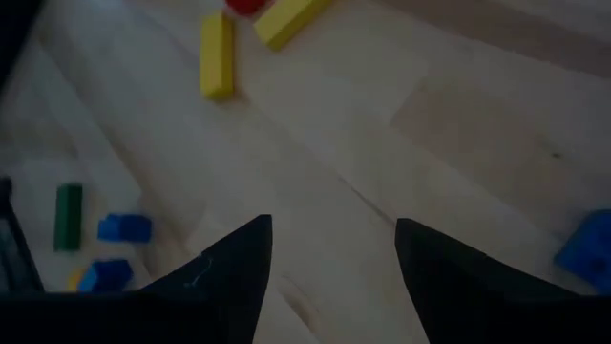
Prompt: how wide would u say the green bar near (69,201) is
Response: 0.026m or so.

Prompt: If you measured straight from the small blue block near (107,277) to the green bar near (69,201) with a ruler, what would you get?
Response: It's about 0.127m.

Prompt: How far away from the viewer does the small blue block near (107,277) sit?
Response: Somewhere near 0.277m.

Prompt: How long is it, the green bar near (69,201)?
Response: I'd put the green bar near (69,201) at 0.074m.

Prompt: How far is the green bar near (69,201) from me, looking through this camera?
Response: Approximately 0.344m.

